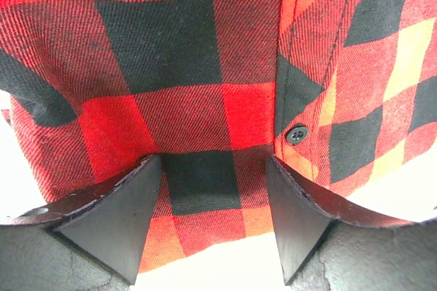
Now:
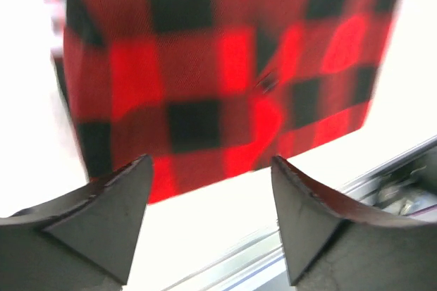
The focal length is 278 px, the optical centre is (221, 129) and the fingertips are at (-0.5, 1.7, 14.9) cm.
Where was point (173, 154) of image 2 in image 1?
[173, 214]
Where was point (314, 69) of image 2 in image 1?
[362, 101]
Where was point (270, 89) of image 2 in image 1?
[300, 138]
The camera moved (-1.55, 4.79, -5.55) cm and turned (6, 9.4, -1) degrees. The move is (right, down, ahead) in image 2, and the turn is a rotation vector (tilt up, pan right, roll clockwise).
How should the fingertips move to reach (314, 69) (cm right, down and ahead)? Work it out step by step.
Match in image 1: (362, 101)
Lens distortion: small
Without the rotation = (362, 101) rotated by (-6, -9.4, 1) degrees = (308, 133)
Shift in y = 133 - 69 = 64 px
Pixels from centre = 133 - 129 = 4 px
Depth = (focal length * move down - pixels from centre * move ahead) / shift = (278 * 4.79 - 4 * (-5.55)) / 64 = (1331.62 - (-22.2)) / 64 = 1353.82 / 64 = 21.2 cm
Right of the camera = (x - centre x) * depth / focal length = (314 - 221) * 21.2 / 278 = 7.1 cm
Down from the camera = (y - centre y) * depth / focal length = (69 - 129) * 21.2 / 278 = -4.6 cm
Offset = (right, down, depth) - fingertips = (7.1, -4.6, 21.2) - (-0.5, 1.7, 14.9) = (7.6, -6.3, 6.3) cm
Between the fingers? no
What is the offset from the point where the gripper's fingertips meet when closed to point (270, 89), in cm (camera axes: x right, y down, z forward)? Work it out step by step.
Match in image 1: (300, 138)
Lens distortion: small
Without the rotation = (300, 138) rotated by (-6, -9.4, 1) degrees = (253, 168)
Shift in y = 168 - 89 = 79 px
Pixels from centre = 168 - 129 = 39 px
Depth = (focal length * move down - pixels from centre * move ahead) / shift = (278 * 4.79 - 39 * (-5.55)) / 79 = (1331.62 - (-216.45)) / 79 = 1548.07 / 79 = 19.6 cm
Right of the camera = (x - centre x) * depth / focal length = (270 - 221) * 19.6 / 278 = 3.5 cm
Down from the camera = (y - centre y) * depth / focal length = (89 - 129) * 19.6 / 278 = -2.8 cm
Offset = (right, down, depth) - fingertips = (3.5, -2.8, 19.6) - (-0.5, 1.7, 14.9) = (4.0, -4.5, 4.7) cm
Between the fingers? no
